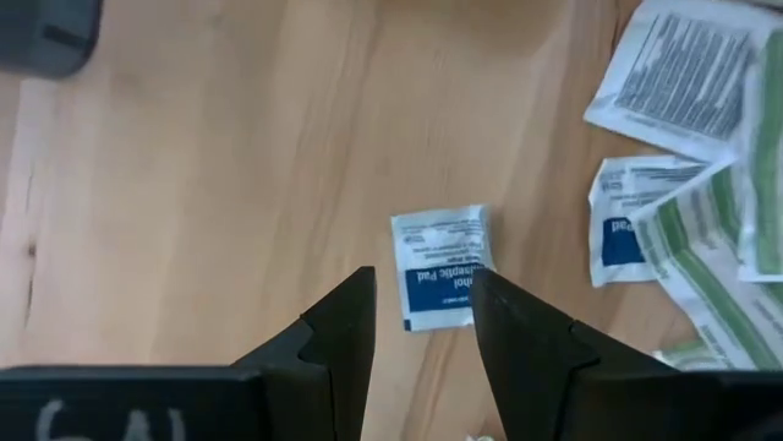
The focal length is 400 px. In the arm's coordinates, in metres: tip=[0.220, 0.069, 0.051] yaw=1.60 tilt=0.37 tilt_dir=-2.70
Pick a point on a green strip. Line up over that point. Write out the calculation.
Green strip: pixel (713, 292)
Spot straight below the gripper: (440, 269)
Error right in the image ~ 0.103 m
Error up in the image ~ -0.008 m
Image right, in the arm's axes = (cos(yaw), sin(yaw)) = (cos(1.60), sin(1.60)) = (-0.029, 1.000)
Image up, in the arm's axes = (-sin(yaw), cos(yaw)) = (-1.000, -0.029)
Move = error right * image right + error up * image up = 0.103 * (-0.029, 1.000) + (-0.008) * (-1.000, -0.029) = (0.005, 0.103) m
New position = tip + move = (0.220, 0.069) + (0.005, 0.103) = (0.225, 0.172) m
Length of the move = sqrt(0.005**2 + 0.103**2) = 0.103 m
Already lined up (within 0.02 m)? 0.103 >= 0.02, so no
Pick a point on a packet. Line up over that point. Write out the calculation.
Packet: pixel (442, 237)
Spot straight below the gripper: (440, 269)
Error right in the image ~ 0.001 m
Error up in the image ~ 0.013 m
Image right, in the arm's axes = (cos(yaw), sin(yaw)) = (cos(1.60), sin(1.60)) = (-0.029, 1.000)
Image up, in the arm's axes = (-sin(yaw), cos(yaw)) = (-1.000, -0.029)
Move = error right * image right + error up * image up = 0.001 * (-0.029, 1.000) + 0.013 * (-1.000, -0.029) = (-0.013, 0.001) m
New position = tip + move = (0.220, 0.069) + (-0.013, 0.001) = (0.207, 0.070) m
Length of the move = sqrt((-0.013)**2 + 0.001**2) = 0.013 m
Already lined up (within 0.02 m)? 0.013 < 0.02, so yes
